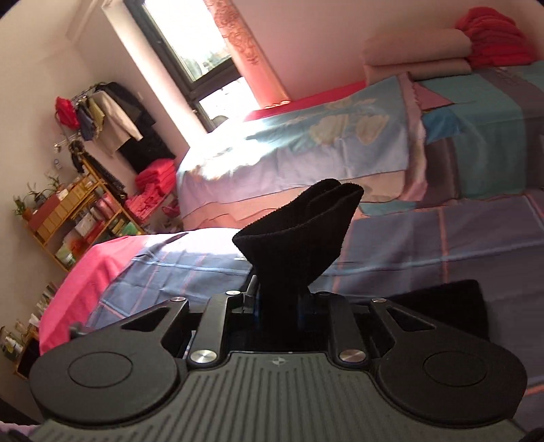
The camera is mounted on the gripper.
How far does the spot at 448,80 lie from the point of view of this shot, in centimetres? ~68 centimetres
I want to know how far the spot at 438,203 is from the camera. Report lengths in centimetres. ~68 centimetres
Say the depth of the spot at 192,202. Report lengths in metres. ~1.20 metres
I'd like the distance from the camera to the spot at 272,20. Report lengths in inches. ~41 inches
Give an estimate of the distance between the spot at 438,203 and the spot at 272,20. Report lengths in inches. ~48 inches
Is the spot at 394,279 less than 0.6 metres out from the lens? yes
